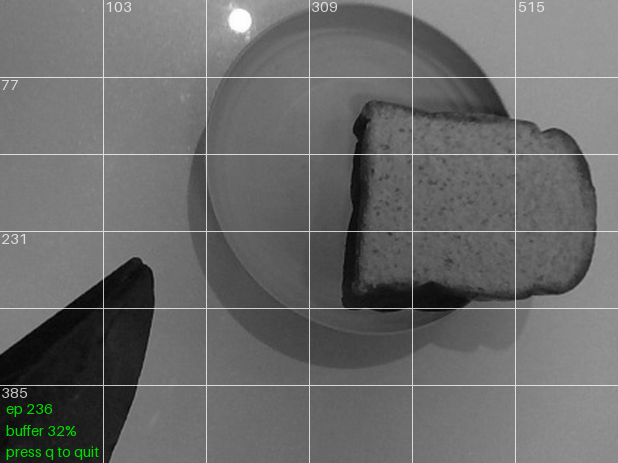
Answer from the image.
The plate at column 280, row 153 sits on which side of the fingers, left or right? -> left
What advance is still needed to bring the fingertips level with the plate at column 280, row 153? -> 22.4 centimeters
